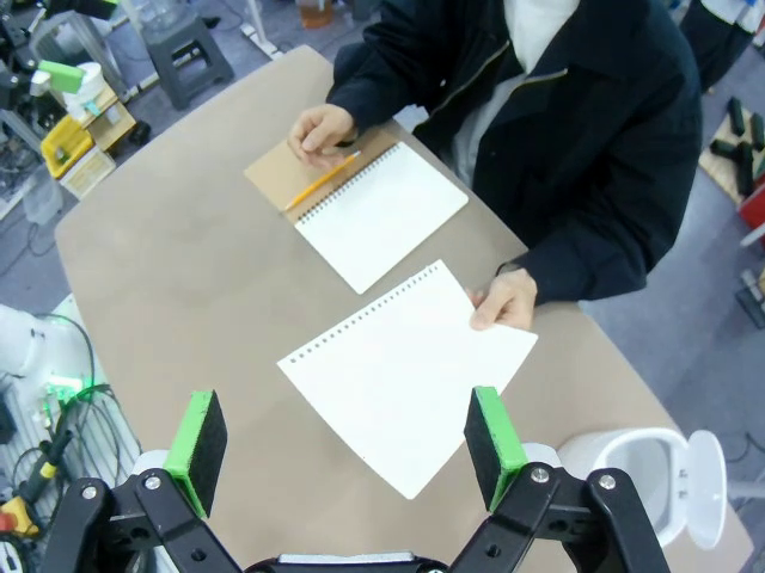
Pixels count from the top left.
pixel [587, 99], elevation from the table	17.6 cm
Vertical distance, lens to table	53.9 cm
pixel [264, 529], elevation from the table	0.0 cm
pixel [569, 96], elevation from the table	16.2 cm
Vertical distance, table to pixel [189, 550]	46.1 cm
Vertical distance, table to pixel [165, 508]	45.3 cm
